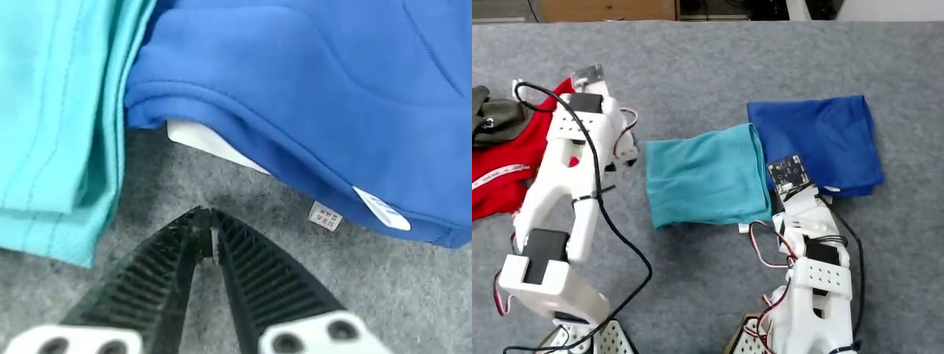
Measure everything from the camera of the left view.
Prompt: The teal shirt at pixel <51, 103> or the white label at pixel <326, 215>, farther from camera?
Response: The white label

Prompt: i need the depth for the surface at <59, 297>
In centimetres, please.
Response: 13.5 centimetres

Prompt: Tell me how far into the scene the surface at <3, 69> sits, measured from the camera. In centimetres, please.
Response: 12.2 centimetres

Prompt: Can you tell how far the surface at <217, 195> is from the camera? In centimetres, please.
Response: 15.6 centimetres

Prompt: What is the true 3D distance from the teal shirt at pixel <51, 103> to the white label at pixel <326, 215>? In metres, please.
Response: 0.122 metres

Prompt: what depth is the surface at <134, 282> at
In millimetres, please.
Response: 94 millimetres

